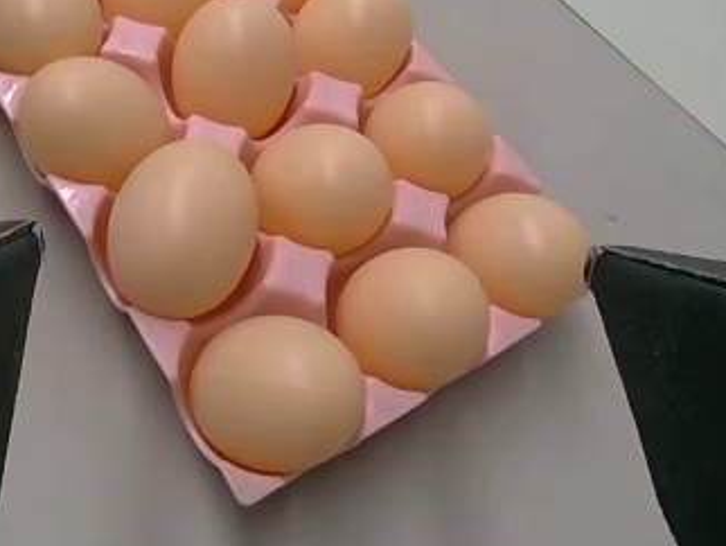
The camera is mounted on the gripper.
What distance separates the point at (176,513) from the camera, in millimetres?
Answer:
about 229 mm
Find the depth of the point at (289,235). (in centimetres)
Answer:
about 24.8 cm
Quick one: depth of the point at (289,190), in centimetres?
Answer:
about 24.7 cm
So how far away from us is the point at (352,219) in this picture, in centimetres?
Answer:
about 25.0 cm
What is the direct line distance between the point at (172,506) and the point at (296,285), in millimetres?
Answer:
about 65 mm
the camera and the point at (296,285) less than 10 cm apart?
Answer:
no
